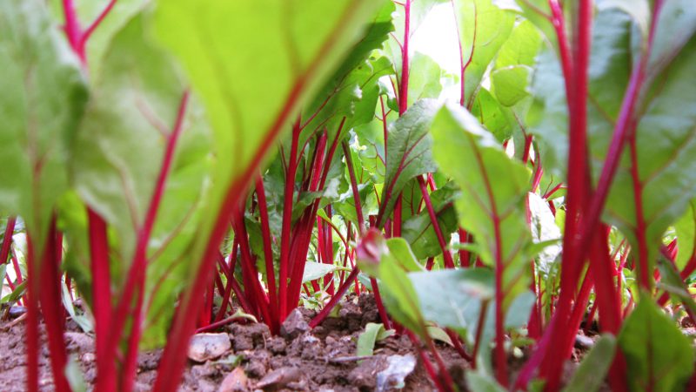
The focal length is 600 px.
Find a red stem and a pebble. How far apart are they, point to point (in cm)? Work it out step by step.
Red stem: pixel (287, 221), depth: about 50.6 cm
Pebble: pixel (208, 346), depth: about 43.3 cm
Gap across the image: about 10.1 cm
Depth gap = 50.6 - 43.3 = 7.3 cm
Straight-line distance = sqrt(gap across the image^2 + depth gap^2) = sqrt(10.1^2 + 7.3^2) = 12.5 cm
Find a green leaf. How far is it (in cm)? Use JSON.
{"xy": [138, 165], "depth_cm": 25.2}
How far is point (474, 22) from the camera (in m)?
0.468
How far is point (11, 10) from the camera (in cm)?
25.2
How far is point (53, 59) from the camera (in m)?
0.254
